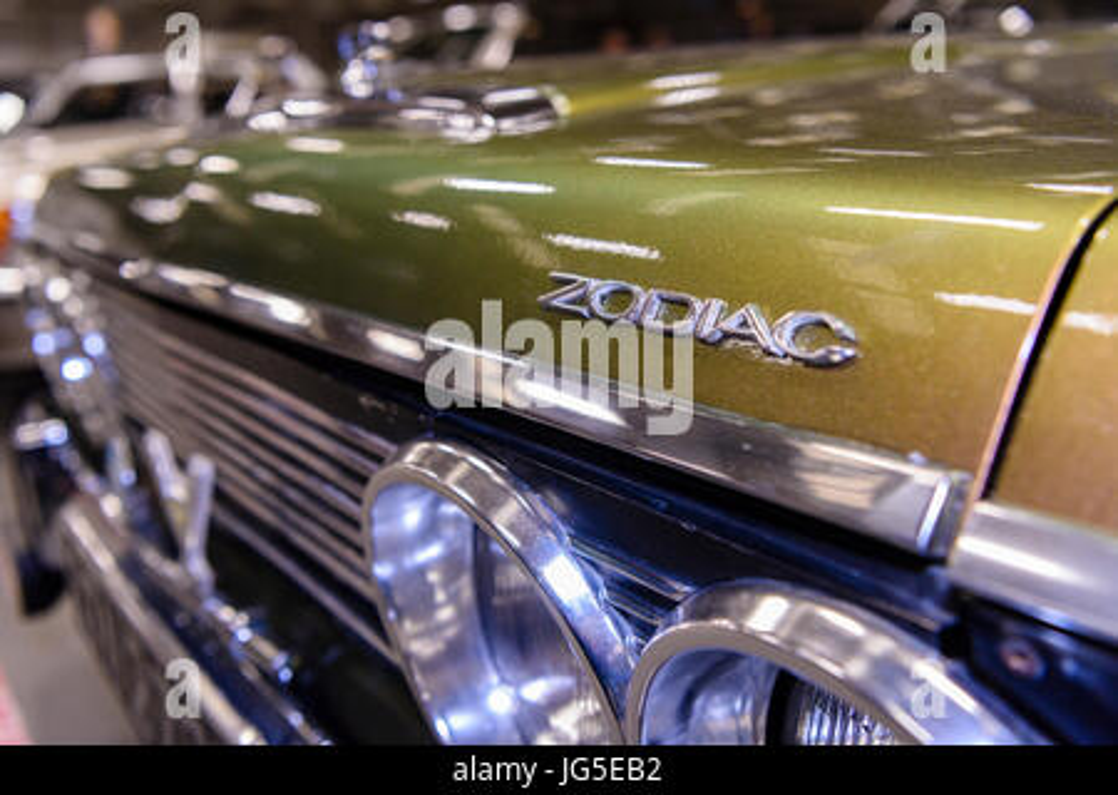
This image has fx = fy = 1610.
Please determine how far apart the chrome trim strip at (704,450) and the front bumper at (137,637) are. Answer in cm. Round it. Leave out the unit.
101
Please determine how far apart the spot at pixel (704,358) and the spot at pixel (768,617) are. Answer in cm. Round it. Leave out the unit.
20
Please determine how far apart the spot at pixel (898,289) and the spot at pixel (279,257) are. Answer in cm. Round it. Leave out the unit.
78
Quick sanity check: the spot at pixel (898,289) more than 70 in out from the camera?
No
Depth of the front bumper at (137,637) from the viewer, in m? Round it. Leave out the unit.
1.95
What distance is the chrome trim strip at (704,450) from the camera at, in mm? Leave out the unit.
1202
